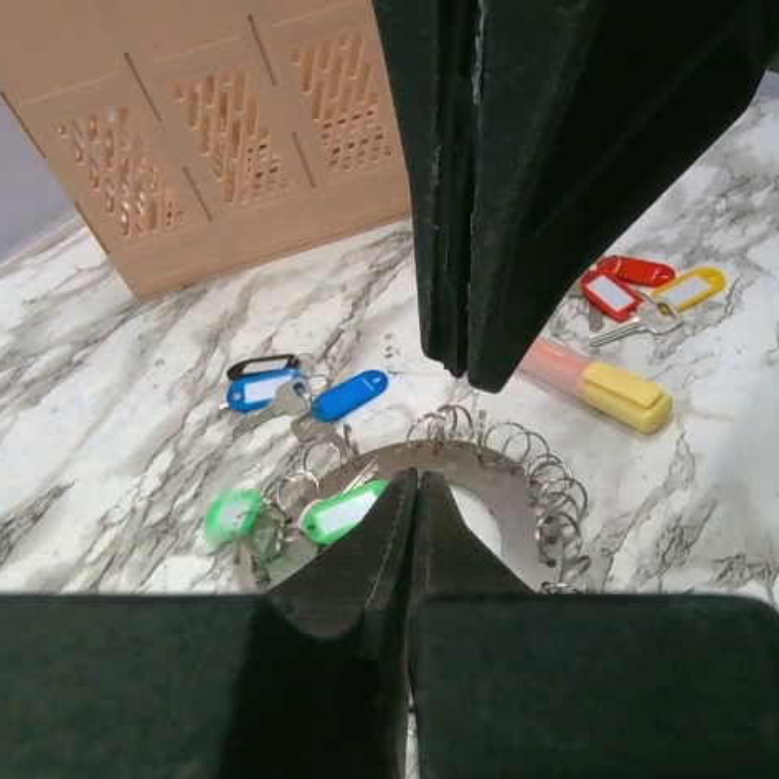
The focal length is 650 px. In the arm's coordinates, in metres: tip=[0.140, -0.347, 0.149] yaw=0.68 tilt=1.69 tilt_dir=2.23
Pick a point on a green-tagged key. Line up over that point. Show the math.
Green-tagged key: pixel (342, 512)
Spot straight below the gripper: (503, 715)
Error right in the image: about -0.074 m
Error up in the image: about 0.101 m
Image right, in the arm's axes = (cos(yaw), sin(yaw)) = (cos(0.68), sin(0.68)) = (0.778, 0.629)
Image up, in the arm's axes = (-sin(yaw), cos(yaw)) = (-0.629, 0.778)
Move = error right * image right + error up * image up = -0.074 * (0.778, 0.629) + 0.101 * (-0.629, 0.778) = (-0.121, 0.032) m
Target = tip + move = (0.140, -0.347) + (-0.121, 0.032) = (0.019, -0.315) m
Distance to move = sqrt((-0.121)^2 + 0.032^2) = 0.125 m
Lined up to begin with (within 0.02 m)? 0.125 >= 0.02, so no
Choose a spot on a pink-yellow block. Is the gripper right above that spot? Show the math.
Pink-yellow block: pixel (603, 383)
Spot straight below the gripper: (503, 715)
Error right in the image: about 0.062 m
Error up in the image: about 0.148 m
Image right, in the arm's axes = (cos(yaw), sin(yaw)) = (cos(0.68), sin(0.68)) = (0.778, 0.629)
Image up, in the arm's axes = (-sin(yaw), cos(yaw)) = (-0.629, 0.778)
Move = error right * image right + error up * image up = 0.062 * (0.778, 0.629) + 0.148 * (-0.629, 0.778) = (-0.045, 0.154) m
Target = tip + move = (0.140, -0.347) + (-0.045, 0.154) = (0.095, -0.193) m
Distance to move = sqrt((-0.045)^2 + 0.154^2) = 0.160 m
Lined up (within 0.02 m)? 0.160 >= 0.02, so no
